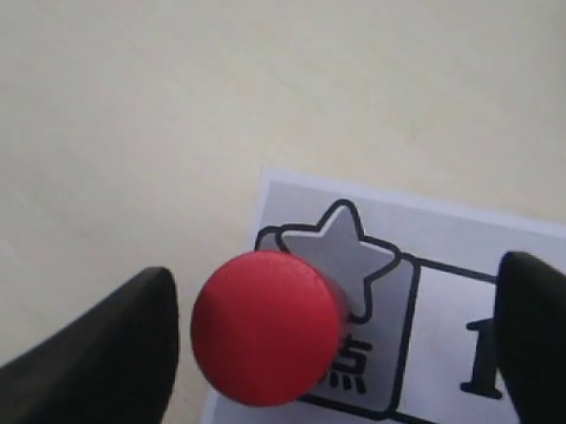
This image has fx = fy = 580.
**Verify: the surface at column 141, row 354 has smaller depth from the camera than the surface at column 236, row 373. Write 1 for yes and 0 for no.**
1

**What's the camera's distance to the surface at column 78, row 262 in centimeters?**
about 20.1 cm

**Pick the farther one: the surface at column 313, row 204 or the surface at column 153, row 357.**
the surface at column 313, row 204

**i need the depth for the surface at column 220, row 89
Use centimeters.**
about 20.5 cm

**I need the actual distance from the surface at column 141, row 354 to the surface at column 78, row 262, not the on-screen one. Use centimeters.**
about 10.7 cm

**From where this photo was taken, how far away is the surface at column 391, row 258 in centimeters?**
about 18.6 cm

